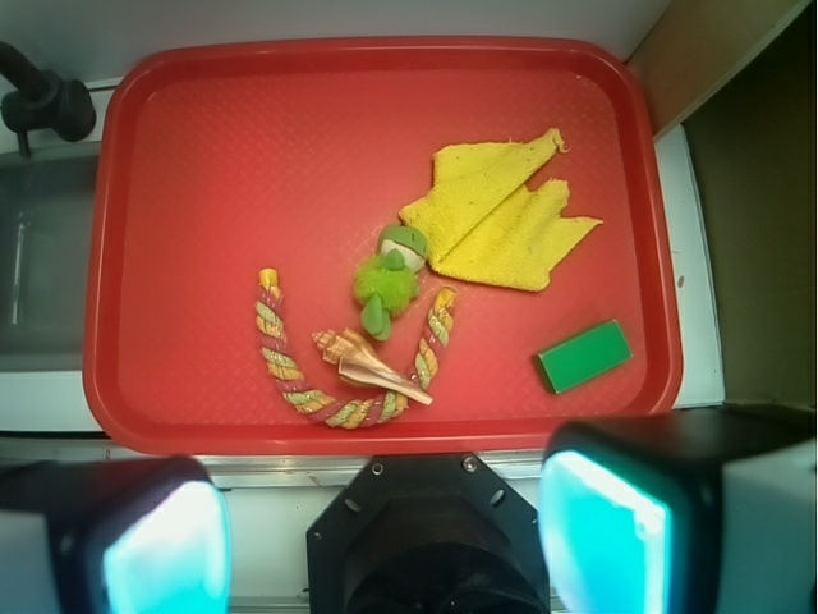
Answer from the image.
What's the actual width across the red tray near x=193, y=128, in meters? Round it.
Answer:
approximately 0.41 meters
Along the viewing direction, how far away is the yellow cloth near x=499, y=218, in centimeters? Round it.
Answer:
approximately 30 centimeters
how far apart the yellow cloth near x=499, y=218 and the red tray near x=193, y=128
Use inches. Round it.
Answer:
approximately 9 inches
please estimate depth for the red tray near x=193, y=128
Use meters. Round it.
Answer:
approximately 0.30 meters
